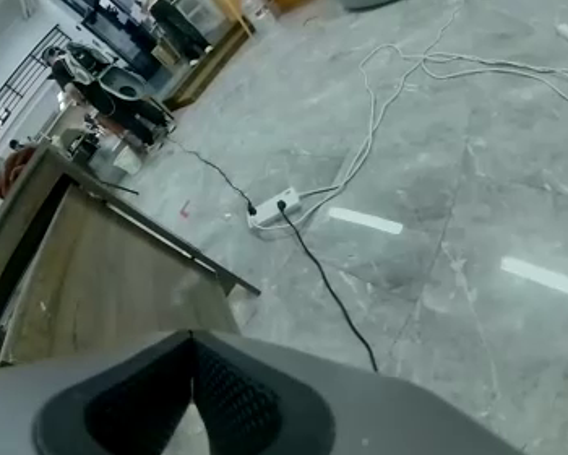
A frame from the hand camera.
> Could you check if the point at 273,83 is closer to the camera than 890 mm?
No
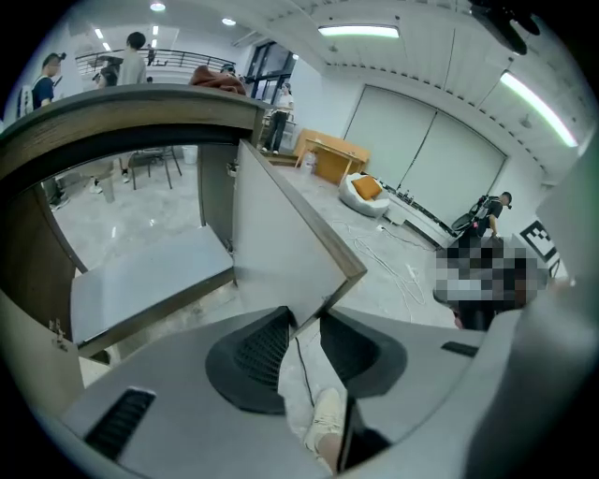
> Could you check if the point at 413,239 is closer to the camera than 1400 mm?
No
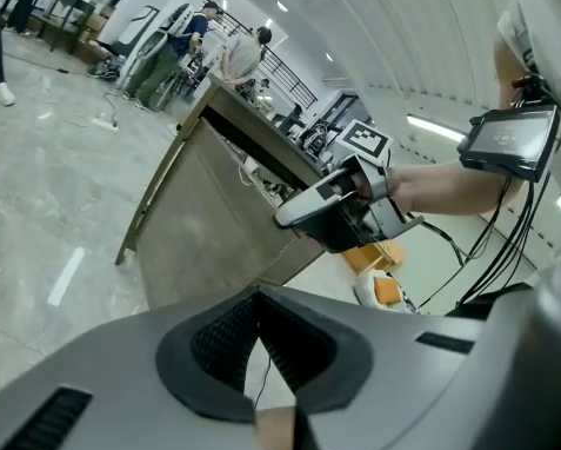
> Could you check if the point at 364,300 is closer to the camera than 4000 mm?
Yes
